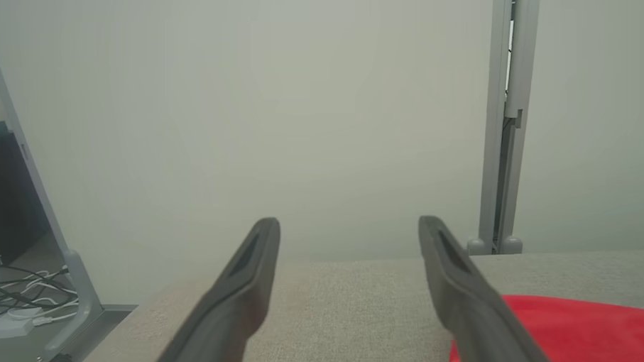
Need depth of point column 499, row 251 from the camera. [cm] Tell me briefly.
Relative to the camera, point column 499, row 251 sits at a depth of 70.7cm.

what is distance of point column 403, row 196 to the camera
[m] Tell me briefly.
The camera sees point column 403, row 196 at a depth of 0.695m.

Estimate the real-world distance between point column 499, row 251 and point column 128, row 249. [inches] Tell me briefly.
The Euclidean distance from point column 499, row 251 to point column 128, row 249 measures 33.7in.

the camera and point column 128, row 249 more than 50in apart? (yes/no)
No.

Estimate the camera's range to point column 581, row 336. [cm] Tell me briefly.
Along the camera's viewing axis, point column 581, row 336 is 21.6cm out.

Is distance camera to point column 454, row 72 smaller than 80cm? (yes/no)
Yes.

